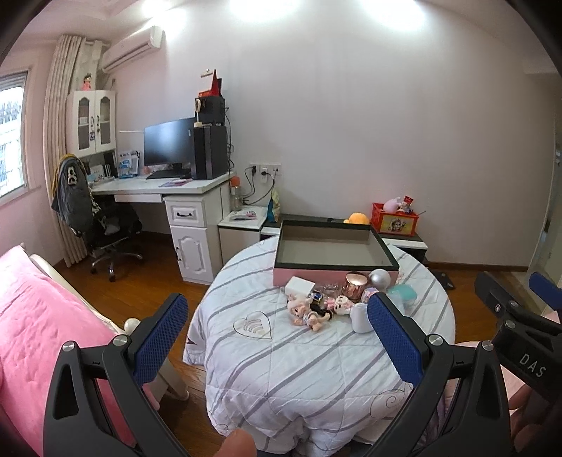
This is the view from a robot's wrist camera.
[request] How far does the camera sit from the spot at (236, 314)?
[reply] Estimated at 0.37m.
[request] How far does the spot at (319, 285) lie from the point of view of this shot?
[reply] The depth is 0.43m.
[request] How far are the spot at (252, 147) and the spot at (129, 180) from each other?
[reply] Somewhere around 1.15m.
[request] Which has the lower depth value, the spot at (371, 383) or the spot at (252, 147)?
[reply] That would be the spot at (371, 383).
